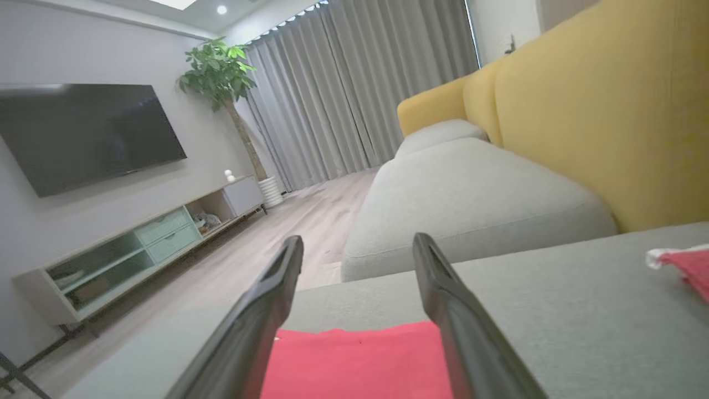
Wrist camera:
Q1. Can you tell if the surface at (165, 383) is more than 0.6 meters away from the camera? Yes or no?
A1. no

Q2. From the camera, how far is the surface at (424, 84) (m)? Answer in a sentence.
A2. In camera coordinates, the surface at (424, 84) has a depth of 3.19 meters.

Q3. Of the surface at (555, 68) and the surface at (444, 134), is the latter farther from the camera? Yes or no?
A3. yes

